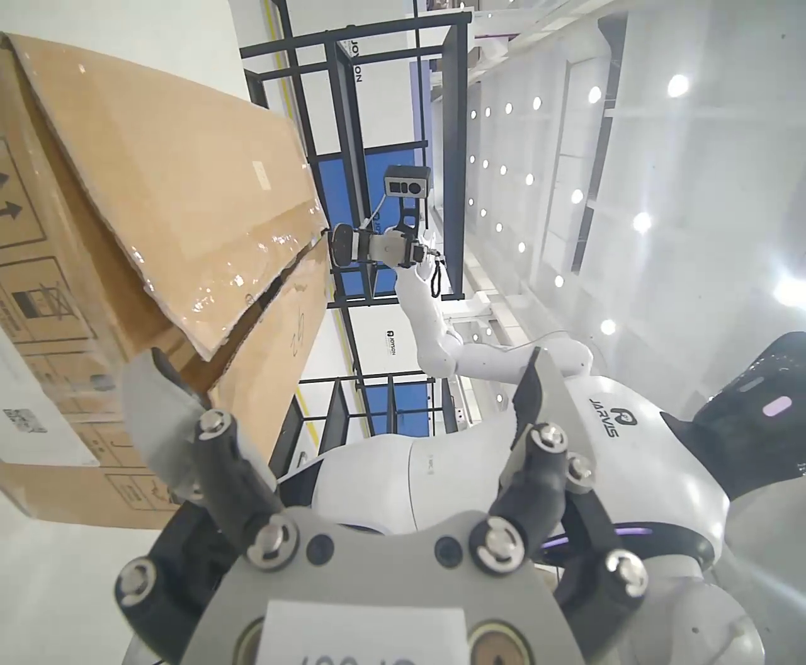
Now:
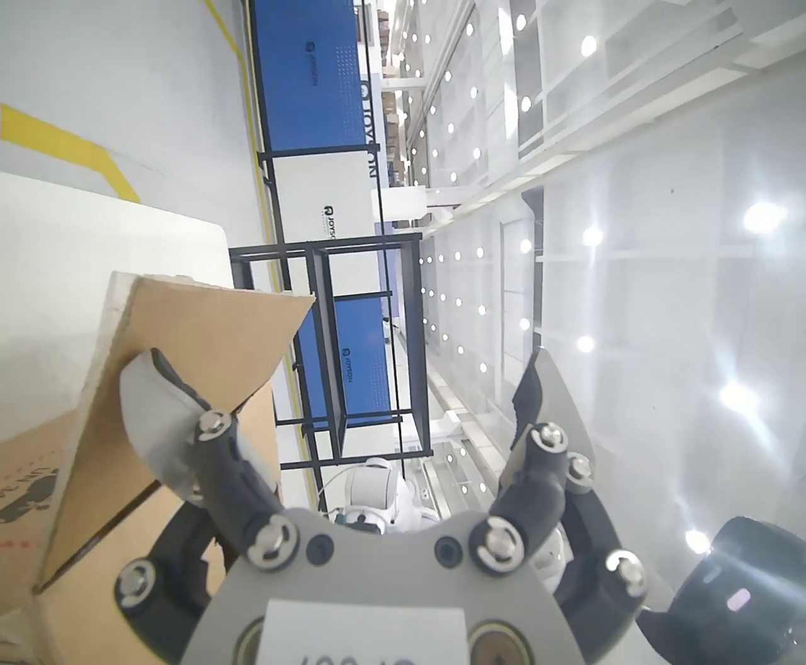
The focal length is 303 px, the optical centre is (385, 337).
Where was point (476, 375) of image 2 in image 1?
[512, 255]
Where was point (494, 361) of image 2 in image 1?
[535, 241]
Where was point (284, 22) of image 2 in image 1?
out of view
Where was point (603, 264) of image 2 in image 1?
[685, 124]
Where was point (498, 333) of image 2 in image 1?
[544, 207]
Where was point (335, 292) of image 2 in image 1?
[362, 148]
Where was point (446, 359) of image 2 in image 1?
[481, 238]
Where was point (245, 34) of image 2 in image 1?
out of view
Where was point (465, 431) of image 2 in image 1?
[494, 311]
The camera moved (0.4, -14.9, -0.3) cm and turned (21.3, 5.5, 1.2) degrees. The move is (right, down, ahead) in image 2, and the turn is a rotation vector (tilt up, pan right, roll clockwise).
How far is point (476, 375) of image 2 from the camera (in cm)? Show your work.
In image 1: (512, 255)
Lens distortion: small
Without the rotation = (512, 255) rotated by (-21.3, -5.5, -1.2) degrees = (475, 368)
Disparity in y = 368 - 375 = -7 px, too small to triangulate
Depth ≈ 633.5 cm
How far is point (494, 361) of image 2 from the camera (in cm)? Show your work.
In image 1: (535, 241)
Lens distortion: small
Without the rotation = (535, 241) rotated by (-21.3, -5.5, -1.2) degrees = (494, 356)
Disparity in y = 356 - 361 = -5 px, too small to triangulate
Depth ≈ 588.1 cm
